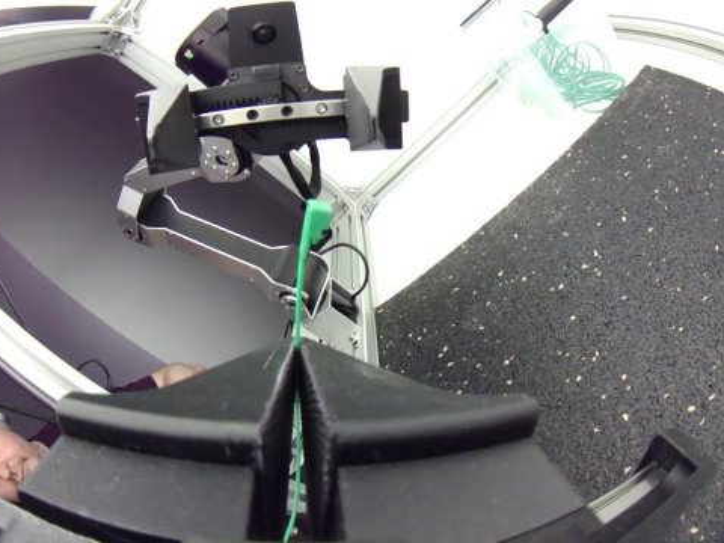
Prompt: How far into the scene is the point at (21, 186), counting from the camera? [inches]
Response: 34.6

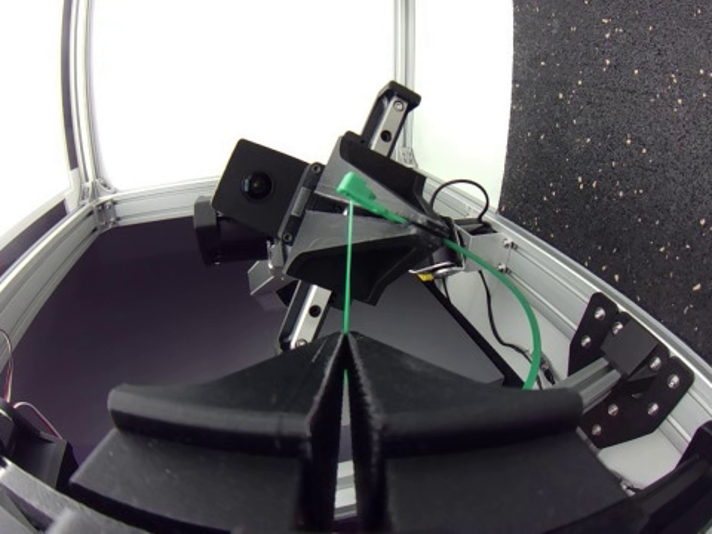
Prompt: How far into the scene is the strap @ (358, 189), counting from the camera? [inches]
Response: 3.6

